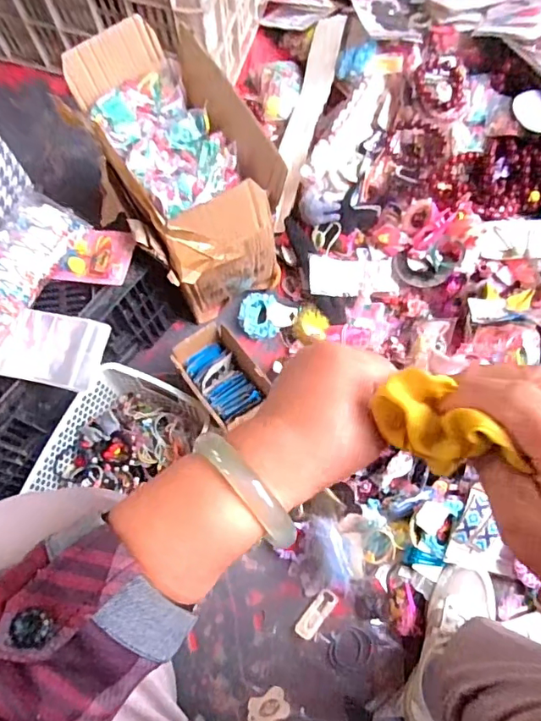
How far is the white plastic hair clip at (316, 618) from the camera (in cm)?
74.3
